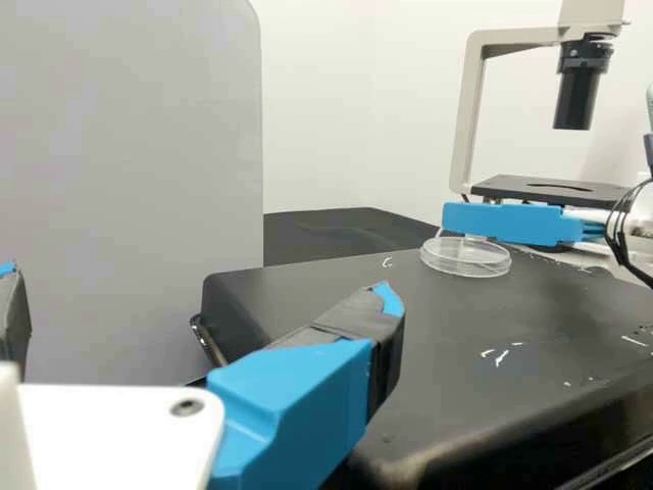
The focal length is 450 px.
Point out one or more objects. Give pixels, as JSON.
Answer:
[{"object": "dish", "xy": [466, 256]}]

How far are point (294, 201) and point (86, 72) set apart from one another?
75.0 cm

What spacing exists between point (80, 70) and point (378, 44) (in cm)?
88.1

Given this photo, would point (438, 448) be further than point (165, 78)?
No

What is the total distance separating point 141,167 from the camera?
0.986 ft

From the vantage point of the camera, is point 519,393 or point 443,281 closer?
point 519,393

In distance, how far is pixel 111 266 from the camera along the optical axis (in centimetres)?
30.3

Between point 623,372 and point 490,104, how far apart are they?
29.27 inches

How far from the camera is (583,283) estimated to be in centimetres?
32.5

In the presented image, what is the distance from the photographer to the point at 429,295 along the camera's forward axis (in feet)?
0.98

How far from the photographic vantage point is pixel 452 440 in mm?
163

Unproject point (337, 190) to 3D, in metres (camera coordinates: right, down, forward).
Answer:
(0.031, -0.133, 1.076)

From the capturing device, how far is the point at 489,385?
19.9 centimetres

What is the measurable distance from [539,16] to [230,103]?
27.09 inches

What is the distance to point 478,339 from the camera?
242 millimetres

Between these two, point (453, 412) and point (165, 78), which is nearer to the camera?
point (453, 412)

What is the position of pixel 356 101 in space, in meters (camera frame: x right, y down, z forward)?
(0.075, -0.335, 1.054)

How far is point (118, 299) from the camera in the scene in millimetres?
310
